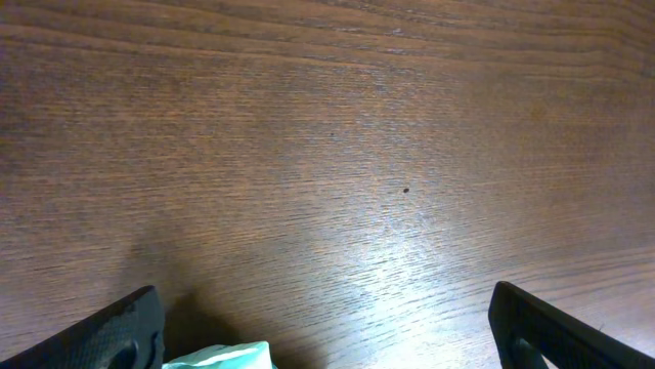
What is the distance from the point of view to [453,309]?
0.222 metres

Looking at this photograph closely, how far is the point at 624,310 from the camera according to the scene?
1.012 ft

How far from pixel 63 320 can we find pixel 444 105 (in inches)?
7.85

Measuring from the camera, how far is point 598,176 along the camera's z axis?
233mm

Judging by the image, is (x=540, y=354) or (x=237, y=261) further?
(x=237, y=261)

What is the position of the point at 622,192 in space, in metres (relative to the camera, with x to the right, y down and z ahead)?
(0.223, 0.005, 0.249)

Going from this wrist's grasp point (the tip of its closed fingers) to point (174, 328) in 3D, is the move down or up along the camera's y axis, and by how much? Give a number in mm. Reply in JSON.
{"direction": "down", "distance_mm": 34}

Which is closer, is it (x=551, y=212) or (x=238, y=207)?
(x=238, y=207)

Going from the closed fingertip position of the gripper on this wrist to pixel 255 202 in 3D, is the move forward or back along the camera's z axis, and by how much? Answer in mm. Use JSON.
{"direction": "forward", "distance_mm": 56}

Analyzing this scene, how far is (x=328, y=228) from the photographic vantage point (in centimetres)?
16.9

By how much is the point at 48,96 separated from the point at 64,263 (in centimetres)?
6.5

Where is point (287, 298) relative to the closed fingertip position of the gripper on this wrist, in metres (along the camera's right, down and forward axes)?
(-0.021, 0.026, 0.078)

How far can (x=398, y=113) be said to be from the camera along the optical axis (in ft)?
0.534

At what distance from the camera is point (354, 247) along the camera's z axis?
17.8 centimetres

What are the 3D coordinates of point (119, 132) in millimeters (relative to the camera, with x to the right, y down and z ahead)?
(-79, -20, 124)

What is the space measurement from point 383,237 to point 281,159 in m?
0.073

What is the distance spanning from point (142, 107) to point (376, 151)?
103 millimetres

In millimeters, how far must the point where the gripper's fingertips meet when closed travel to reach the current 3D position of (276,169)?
72

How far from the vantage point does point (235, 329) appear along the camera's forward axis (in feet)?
0.552

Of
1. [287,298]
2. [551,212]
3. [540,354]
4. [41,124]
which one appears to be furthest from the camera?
[551,212]

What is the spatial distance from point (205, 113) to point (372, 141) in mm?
77

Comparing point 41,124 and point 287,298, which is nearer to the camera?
point 41,124

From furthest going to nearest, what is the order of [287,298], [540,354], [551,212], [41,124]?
[551,212], [287,298], [41,124], [540,354]

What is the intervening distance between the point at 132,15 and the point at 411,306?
203 millimetres

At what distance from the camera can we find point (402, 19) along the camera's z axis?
14.9 cm

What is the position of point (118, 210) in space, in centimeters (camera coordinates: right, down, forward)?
(-8.4, 1.0, 13.2)

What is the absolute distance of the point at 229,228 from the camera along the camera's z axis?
15.1 cm
